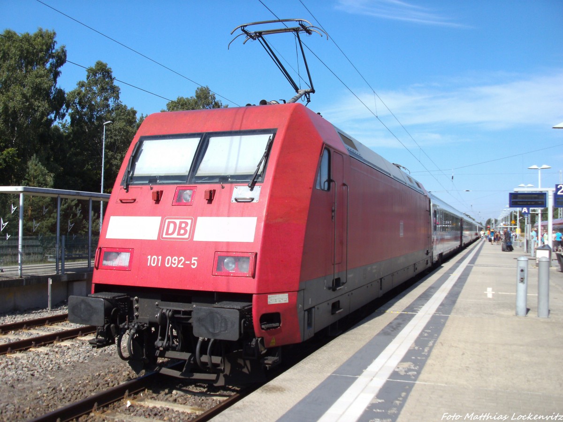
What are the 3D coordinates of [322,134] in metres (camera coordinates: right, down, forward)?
(0.52, -0.97, 6.17)

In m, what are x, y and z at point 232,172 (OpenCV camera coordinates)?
(-0.57, -0.45, 5.67)

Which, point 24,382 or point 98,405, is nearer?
point 98,405

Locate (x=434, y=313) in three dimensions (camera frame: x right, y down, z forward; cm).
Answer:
(276, 185, 881)

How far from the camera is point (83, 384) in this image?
18.9ft

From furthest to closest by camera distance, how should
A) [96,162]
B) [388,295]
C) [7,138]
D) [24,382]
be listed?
[96,162], [7,138], [388,295], [24,382]

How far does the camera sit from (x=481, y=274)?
17.2 meters

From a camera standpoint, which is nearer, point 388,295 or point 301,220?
point 301,220

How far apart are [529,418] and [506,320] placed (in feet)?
15.6

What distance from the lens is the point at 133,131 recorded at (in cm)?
4153

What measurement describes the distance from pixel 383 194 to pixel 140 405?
637cm

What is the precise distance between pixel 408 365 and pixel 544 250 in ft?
31.4

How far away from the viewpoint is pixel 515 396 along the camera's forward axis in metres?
4.56

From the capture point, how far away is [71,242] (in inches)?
519

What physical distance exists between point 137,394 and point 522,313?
6.95 m

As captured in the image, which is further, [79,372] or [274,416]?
[79,372]

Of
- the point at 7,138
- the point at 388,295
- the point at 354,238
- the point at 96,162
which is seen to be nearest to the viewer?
the point at 354,238

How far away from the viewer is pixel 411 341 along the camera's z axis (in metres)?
6.58

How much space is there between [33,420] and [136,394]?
47.7 inches

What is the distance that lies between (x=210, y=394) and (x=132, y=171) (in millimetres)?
2857

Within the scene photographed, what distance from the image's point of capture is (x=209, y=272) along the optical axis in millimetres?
5113

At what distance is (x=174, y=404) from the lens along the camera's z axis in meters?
5.06

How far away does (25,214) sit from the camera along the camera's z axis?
627 inches
